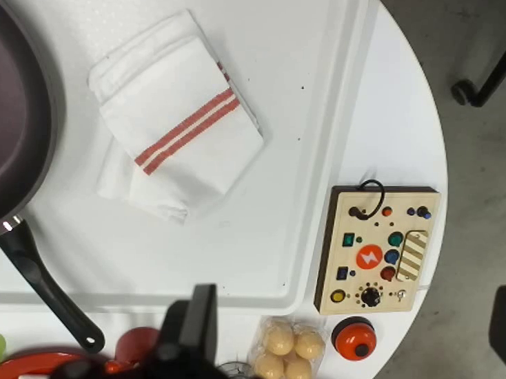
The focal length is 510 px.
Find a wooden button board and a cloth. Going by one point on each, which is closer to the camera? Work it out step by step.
Wooden button board: at (374, 247), depth ≈ 71.4 cm
Cloth: at (181, 122), depth ≈ 57.8 cm
Comparison: 57.8 < 71.4
Closer: cloth
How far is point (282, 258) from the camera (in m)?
0.72
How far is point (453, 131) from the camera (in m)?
1.53
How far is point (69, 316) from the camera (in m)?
0.60
